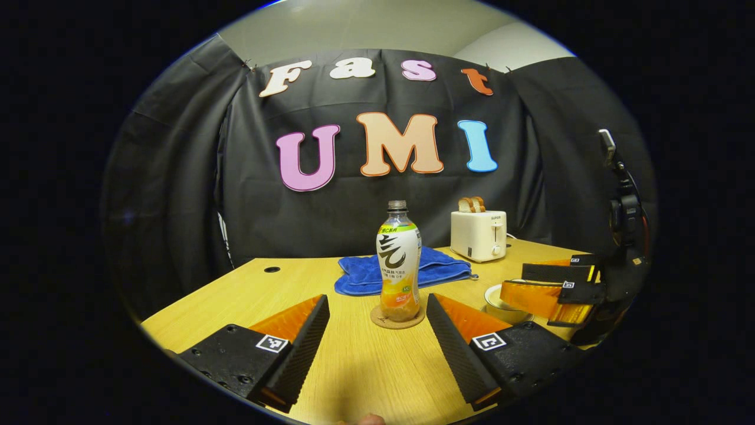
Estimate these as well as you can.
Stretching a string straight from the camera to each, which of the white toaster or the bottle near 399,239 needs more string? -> the white toaster
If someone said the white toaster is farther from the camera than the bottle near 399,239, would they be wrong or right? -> right
